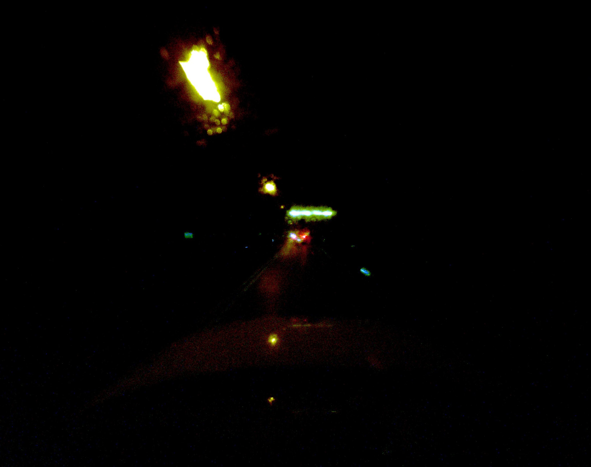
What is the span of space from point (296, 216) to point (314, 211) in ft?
10.6

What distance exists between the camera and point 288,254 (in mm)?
38039

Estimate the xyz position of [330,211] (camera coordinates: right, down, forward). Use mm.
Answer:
(5305, -3543, 38008)

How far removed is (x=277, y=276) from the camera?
26.3 ft

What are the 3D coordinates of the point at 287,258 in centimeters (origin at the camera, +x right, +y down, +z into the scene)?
(-204, 452, 3796)

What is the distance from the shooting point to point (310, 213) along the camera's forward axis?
38088 millimetres

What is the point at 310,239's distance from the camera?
1501 inches

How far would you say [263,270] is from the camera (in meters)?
9.36

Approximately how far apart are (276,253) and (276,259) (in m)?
3.55

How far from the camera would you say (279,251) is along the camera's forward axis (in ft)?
60.8

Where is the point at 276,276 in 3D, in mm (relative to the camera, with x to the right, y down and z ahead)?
(-838, 1606, 8062)

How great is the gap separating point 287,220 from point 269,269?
1124 inches

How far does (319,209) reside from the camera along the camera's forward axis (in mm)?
38037

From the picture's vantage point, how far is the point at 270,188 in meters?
16.5

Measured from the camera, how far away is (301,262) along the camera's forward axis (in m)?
37.9
